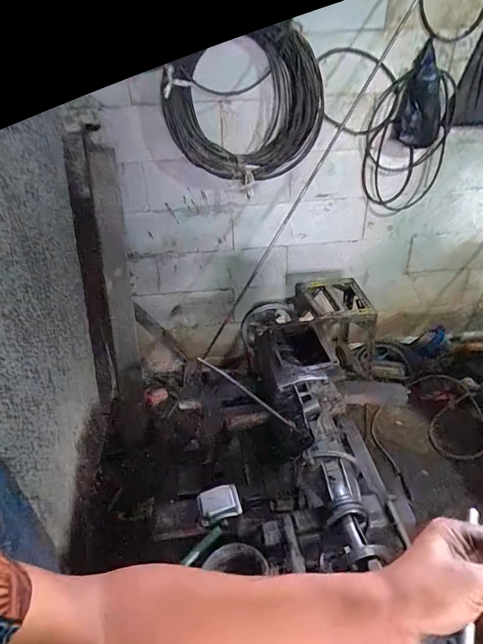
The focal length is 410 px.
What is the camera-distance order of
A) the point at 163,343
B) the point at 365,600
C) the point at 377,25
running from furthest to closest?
the point at 163,343 → the point at 377,25 → the point at 365,600

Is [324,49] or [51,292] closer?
[324,49]

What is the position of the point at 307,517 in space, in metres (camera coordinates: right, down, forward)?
(0.127, 0.374, 0.789)

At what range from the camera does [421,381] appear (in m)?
1.983

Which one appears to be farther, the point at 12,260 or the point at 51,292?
the point at 51,292

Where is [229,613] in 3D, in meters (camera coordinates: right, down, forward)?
(-0.010, 0.225, 0.319)

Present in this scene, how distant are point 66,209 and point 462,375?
1.968 meters

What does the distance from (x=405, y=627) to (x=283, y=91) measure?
4.476 ft

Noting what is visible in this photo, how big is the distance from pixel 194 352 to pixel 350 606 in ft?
6.152

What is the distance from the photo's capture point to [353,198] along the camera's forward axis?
5.429 ft

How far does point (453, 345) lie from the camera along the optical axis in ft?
7.040

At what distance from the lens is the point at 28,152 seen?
1.464 m

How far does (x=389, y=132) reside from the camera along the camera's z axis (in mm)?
1530

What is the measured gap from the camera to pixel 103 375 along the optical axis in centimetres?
198.2

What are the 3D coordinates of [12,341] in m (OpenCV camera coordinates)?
(-0.641, 0.054, 1.159)

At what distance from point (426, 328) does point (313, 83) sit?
1420 millimetres

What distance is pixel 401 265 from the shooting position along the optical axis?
1.945m

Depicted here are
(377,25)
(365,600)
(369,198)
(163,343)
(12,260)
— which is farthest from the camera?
(163,343)

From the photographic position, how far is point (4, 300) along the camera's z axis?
1.120 metres

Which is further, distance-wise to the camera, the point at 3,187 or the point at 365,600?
the point at 3,187

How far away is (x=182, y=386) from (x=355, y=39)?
1677 millimetres

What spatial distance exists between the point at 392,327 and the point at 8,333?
1.794 metres

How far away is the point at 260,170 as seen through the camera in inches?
59.82
